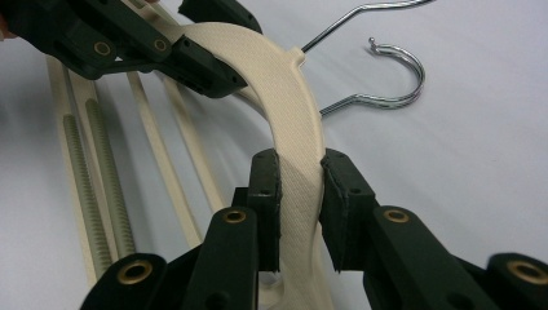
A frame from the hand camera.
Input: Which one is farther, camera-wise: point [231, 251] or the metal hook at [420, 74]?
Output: Looking at point [231, 251] and the metal hook at [420, 74], the one further back is the metal hook at [420, 74].
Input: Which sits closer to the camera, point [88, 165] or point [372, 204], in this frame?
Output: Measured from the camera, the closer of point [88, 165] and point [372, 204] is point [372, 204].
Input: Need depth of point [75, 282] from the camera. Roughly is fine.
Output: From the look of it, point [75, 282] is 14 centimetres from the camera.
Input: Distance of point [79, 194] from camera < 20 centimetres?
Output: yes
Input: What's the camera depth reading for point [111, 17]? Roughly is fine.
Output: Point [111, 17] has a depth from the camera of 9 centimetres.
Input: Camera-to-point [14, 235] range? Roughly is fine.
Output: The picture puts point [14, 235] at a depth of 15 centimetres.
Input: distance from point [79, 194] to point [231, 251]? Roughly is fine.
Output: The distance of point [79, 194] from point [231, 251] is about 13 centimetres.
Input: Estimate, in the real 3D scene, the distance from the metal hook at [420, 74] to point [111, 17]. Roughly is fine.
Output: The distance from the metal hook at [420, 74] to point [111, 17] is 17 centimetres.
